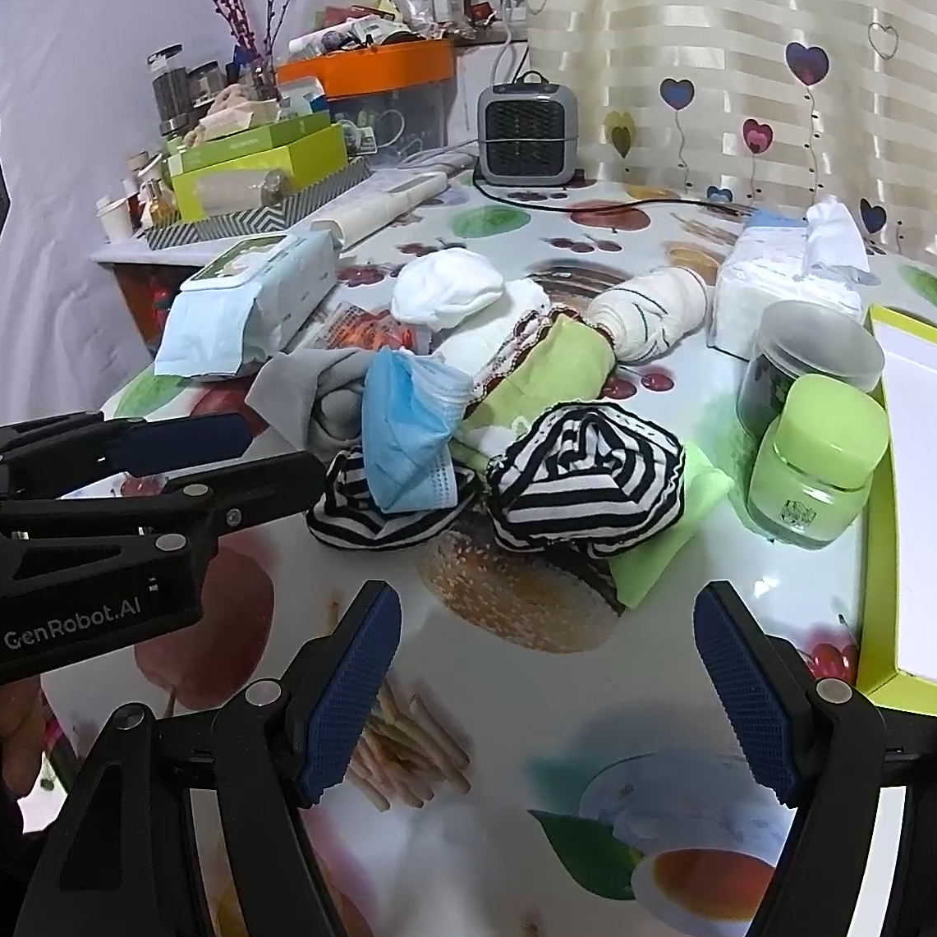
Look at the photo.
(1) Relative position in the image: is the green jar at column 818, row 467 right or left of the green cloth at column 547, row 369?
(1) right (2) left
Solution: 1
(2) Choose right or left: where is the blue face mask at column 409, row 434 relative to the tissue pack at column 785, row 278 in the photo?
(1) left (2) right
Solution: 1
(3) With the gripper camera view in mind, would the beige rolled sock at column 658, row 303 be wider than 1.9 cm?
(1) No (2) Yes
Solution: 2
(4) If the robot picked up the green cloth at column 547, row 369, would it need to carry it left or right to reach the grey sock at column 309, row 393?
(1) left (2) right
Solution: 1
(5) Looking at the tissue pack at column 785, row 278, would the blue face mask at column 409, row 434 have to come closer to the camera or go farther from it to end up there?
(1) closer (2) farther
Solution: 2
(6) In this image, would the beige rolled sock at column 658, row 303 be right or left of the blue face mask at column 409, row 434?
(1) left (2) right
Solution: 2
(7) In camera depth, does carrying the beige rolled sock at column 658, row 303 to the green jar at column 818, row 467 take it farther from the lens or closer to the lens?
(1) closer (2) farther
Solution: 1
